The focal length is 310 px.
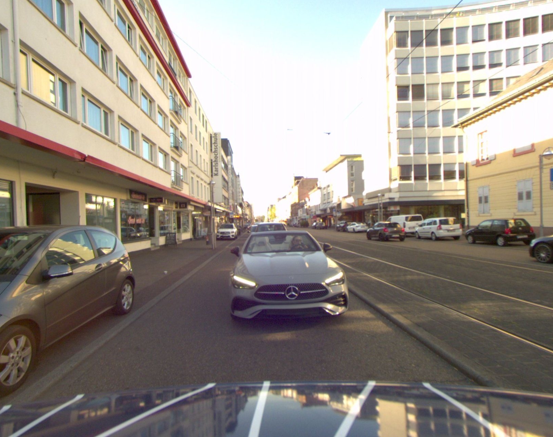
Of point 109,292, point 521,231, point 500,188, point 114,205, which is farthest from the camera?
point 500,188

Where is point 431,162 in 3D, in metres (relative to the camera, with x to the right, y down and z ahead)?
(18.50, -6.64, 37.93)

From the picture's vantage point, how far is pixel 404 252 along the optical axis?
14.8 m

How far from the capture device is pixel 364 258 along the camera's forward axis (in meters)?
12.8

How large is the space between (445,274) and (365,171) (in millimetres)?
41926

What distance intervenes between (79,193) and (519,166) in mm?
24466

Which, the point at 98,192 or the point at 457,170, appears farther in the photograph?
the point at 457,170

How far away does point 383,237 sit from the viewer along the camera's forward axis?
892 inches

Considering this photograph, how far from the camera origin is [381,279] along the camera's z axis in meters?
8.30

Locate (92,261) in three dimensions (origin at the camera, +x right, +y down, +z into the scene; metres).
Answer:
(-2.74, 0.63, 4.52)

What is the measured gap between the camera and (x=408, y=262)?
37.1 ft

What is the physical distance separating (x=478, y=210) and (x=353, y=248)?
13.1 meters

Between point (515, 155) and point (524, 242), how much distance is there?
736cm

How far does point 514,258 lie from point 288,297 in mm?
12466

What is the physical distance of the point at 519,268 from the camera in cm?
964

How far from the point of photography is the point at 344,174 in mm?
60239

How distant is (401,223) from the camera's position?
90.2ft

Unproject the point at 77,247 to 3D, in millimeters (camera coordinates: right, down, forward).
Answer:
(-2765, 400, 4204)

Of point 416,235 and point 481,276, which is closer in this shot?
point 481,276

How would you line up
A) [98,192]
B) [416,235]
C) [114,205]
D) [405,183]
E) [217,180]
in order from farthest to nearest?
1. [217,180]
2. [405,183]
3. [416,235]
4. [114,205]
5. [98,192]

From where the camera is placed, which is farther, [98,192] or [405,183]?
[405,183]

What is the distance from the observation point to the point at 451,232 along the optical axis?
21.6 metres

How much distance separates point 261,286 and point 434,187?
127ft
